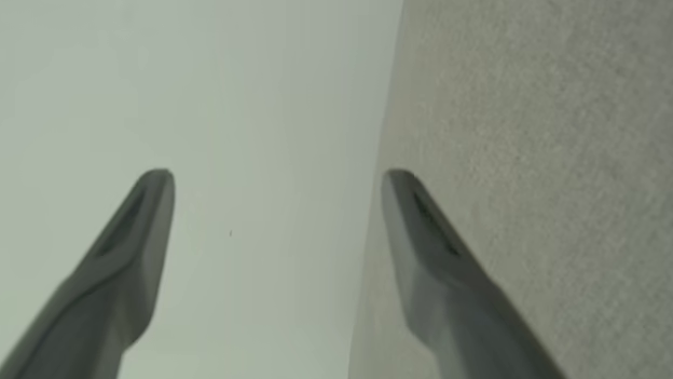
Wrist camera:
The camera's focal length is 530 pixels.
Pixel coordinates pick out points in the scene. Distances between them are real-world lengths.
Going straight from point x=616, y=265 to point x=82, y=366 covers 16.8 centimetres.
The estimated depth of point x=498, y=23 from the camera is 24.1 centimetres.
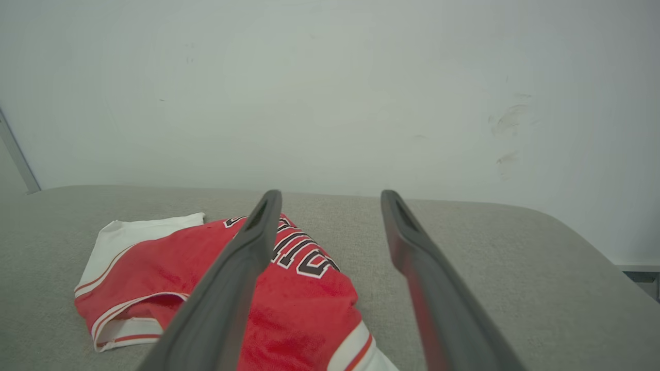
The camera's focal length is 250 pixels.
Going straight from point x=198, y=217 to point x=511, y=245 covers 45.4 centimetres.
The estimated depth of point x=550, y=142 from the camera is 56.4 centimetres.
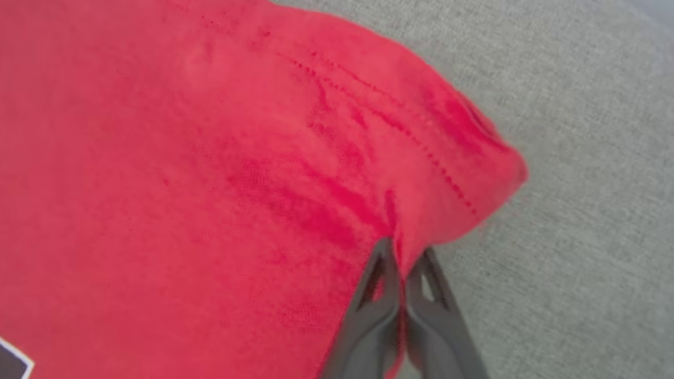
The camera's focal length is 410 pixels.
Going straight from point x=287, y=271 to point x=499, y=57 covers 12.2 centimetres.
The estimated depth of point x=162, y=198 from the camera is 16.0 centimetres.
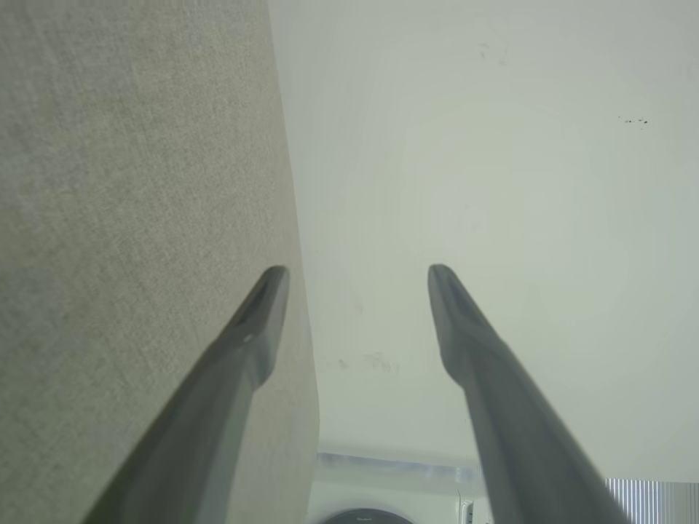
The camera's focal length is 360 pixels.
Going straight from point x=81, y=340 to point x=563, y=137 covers 66.9 centimetres.
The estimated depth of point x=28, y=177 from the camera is 11.7 centimetres.
